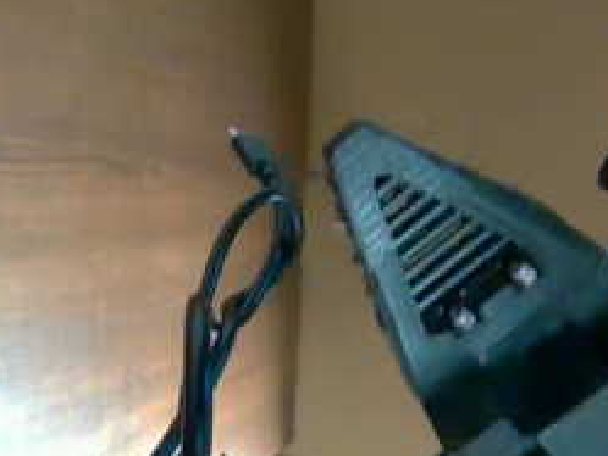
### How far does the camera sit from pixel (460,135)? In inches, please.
39.0 in

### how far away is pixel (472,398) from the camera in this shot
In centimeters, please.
22.7 cm

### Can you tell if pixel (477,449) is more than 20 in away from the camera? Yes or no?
no

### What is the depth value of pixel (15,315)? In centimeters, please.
56.3 cm

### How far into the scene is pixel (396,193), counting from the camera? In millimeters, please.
228 mm

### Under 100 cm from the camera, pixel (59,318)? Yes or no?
yes

